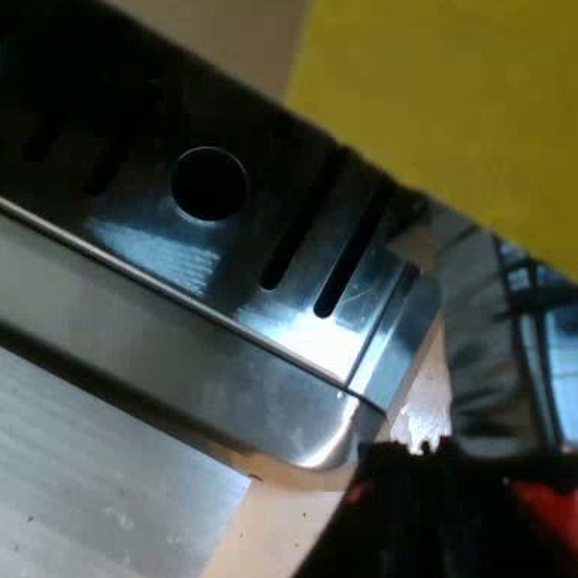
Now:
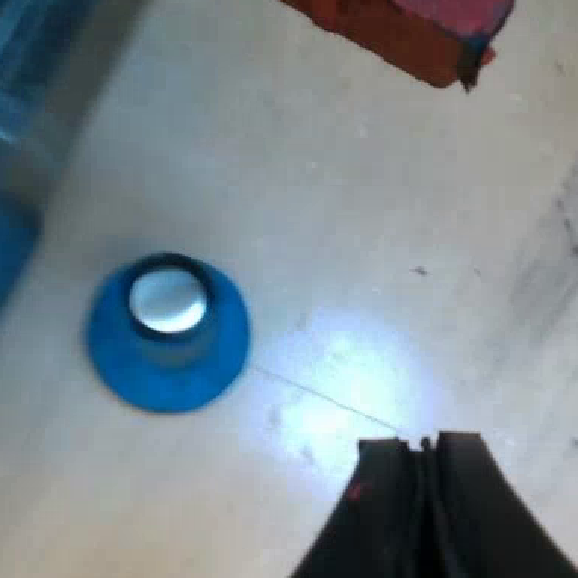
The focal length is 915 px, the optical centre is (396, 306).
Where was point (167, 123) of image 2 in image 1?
hidden
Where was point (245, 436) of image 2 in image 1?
out of view
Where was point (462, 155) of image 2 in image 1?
out of view
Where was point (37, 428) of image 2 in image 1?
hidden
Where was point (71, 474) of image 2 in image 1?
hidden
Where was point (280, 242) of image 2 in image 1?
out of view
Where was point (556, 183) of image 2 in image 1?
out of view
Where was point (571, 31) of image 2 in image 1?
out of view
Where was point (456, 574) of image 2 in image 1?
on the gripper
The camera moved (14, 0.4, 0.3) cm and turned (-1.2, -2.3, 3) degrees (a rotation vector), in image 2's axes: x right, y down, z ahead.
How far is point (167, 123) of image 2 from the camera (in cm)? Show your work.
Match in image 1: hidden, so can't triangulate
Estimated depth ≈ 31.3 cm
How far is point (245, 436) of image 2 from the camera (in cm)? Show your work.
Match in image 1: out of view, so can't triangulate
Estimated depth ≈ 30.4 cm
